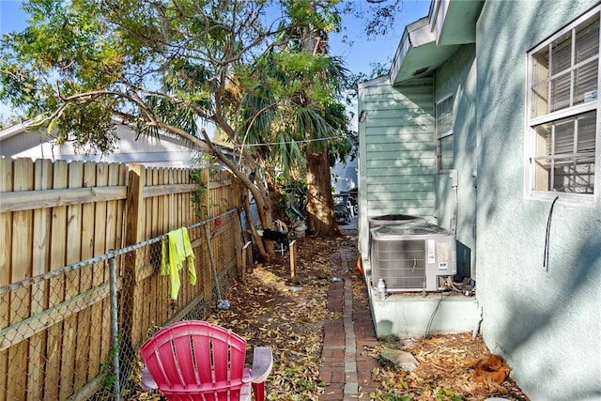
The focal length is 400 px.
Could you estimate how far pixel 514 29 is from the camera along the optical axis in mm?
3580

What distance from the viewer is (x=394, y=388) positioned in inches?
141

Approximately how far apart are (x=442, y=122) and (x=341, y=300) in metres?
3.43

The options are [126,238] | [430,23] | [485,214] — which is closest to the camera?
[126,238]

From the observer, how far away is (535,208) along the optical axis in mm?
3189

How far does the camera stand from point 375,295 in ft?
16.4

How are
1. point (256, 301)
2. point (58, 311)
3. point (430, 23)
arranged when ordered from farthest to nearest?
point (256, 301), point (430, 23), point (58, 311)

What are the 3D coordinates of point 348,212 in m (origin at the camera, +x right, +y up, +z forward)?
(2.17, -0.55, 17.88)

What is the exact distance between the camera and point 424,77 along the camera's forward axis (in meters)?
7.09

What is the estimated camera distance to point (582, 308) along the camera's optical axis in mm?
2561

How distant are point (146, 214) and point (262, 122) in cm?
613

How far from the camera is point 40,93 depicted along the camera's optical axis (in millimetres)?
6684

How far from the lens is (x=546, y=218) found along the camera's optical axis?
119 inches

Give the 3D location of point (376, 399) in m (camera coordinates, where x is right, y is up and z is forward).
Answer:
(0.65, -1.71, 3.42)

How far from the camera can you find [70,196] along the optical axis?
2725 mm

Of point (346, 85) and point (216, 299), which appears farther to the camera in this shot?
point (346, 85)

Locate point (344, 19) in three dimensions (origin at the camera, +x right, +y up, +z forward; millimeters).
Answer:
(1184, 4916, 10797)

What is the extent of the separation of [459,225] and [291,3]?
4169 mm

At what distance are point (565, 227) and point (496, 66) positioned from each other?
1986 millimetres

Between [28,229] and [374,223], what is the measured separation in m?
4.76

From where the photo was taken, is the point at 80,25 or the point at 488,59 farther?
the point at 80,25

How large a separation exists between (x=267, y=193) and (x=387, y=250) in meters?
4.10

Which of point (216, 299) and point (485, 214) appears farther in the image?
point (216, 299)
